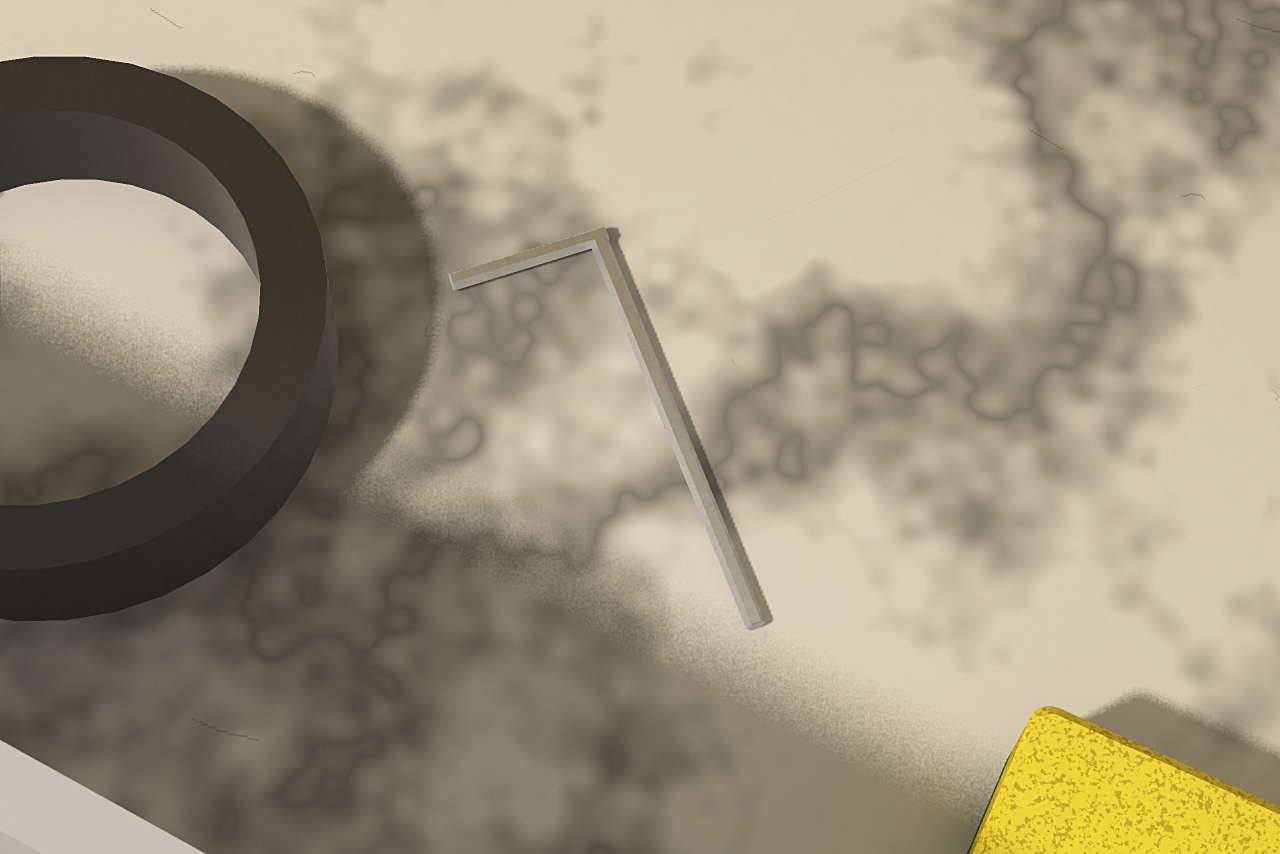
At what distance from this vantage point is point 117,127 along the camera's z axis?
44.0cm

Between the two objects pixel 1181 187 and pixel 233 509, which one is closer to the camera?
pixel 233 509

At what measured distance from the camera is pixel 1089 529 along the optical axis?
43.5 cm

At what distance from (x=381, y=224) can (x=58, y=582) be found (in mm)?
94

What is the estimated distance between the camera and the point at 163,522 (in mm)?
405

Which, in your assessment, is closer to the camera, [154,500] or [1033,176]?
[154,500]

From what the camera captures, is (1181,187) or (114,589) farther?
(1181,187)

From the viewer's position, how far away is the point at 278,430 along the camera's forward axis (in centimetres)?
41.2

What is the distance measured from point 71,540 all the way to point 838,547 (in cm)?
13.1

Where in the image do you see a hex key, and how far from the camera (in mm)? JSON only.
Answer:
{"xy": [654, 386], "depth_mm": 441}

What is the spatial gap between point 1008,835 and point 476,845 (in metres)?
0.088

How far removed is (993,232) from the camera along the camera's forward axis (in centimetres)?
46.0

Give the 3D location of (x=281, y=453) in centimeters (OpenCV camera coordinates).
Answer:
(-6.1, 0.4, 41.8)

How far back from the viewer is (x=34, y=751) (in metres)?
0.413

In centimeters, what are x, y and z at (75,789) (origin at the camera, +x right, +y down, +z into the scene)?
(-6.6, 4.2, 28.7)

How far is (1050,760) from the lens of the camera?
0.390 m

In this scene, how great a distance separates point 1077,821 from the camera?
1.267 ft

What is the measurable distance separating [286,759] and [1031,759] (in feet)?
0.405
